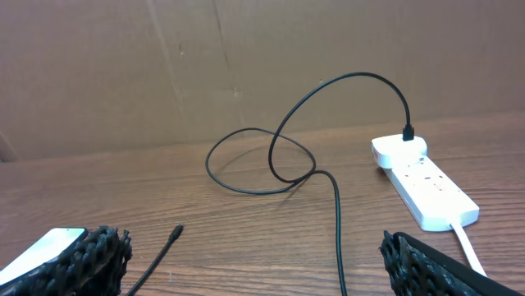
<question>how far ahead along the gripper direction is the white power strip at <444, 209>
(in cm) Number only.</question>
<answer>17</answer>
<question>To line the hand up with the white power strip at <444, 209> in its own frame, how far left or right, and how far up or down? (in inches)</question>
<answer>8 right / 5 down</answer>
